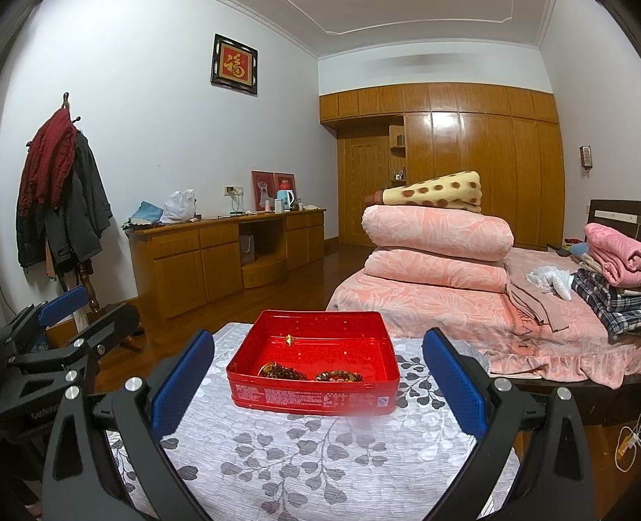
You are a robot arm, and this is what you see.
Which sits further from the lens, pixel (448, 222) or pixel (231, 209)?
Out of pixel (231, 209) and pixel (448, 222), the one further from the camera is pixel (231, 209).
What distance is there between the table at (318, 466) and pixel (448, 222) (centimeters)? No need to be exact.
From the table at (318, 466) to pixel (448, 222) it is 92 cm.
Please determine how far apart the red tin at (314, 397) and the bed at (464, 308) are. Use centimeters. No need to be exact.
The direct distance between the red tin at (314, 397) and the bed at (464, 308) works out to 69 cm.
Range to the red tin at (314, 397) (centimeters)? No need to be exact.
In camera coordinates, the red tin at (314, 397) has a depth of 31 cm.
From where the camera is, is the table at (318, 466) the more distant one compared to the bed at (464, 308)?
No.
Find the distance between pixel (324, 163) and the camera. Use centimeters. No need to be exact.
The camera is separated from pixel (324, 163) by 382 cm.
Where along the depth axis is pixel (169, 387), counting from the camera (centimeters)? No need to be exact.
Pixel (169, 387) sits 6 cm from the camera.
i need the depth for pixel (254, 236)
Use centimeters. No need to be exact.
In camera coordinates, pixel (254, 236) has a depth of 239 cm.
